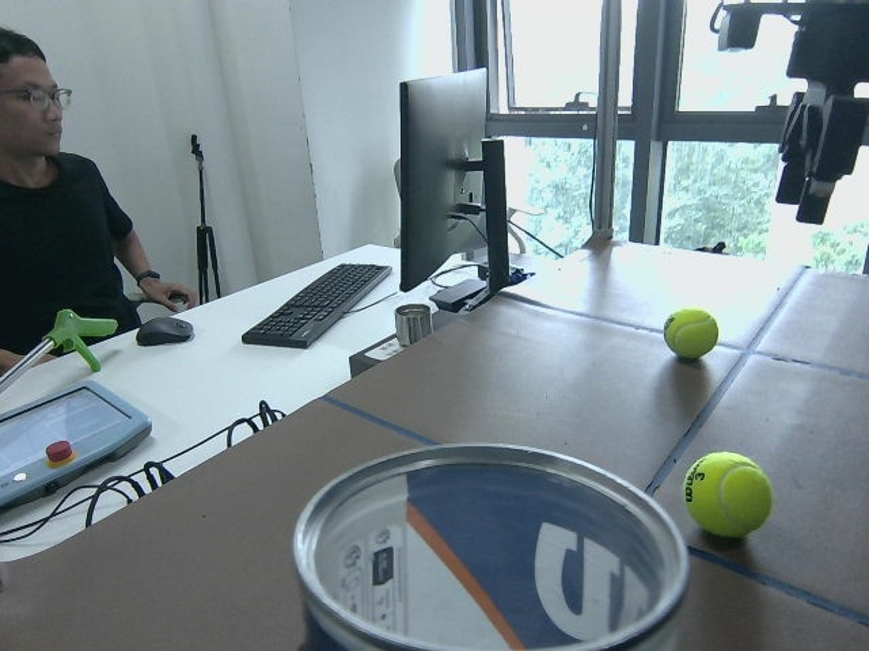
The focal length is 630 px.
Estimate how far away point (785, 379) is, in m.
0.77
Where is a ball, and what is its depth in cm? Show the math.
Pixel: (728, 488)
Opposite edges: (727, 452), (727, 536)
Apparent size = 536 - 452 = 84 px
True size ~ 6.7 cm
Depth = focal length * true size / apparent size = 630 * 6.7 / 84 = 50.2 cm
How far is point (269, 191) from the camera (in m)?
2.49
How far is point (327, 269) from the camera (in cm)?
160.2
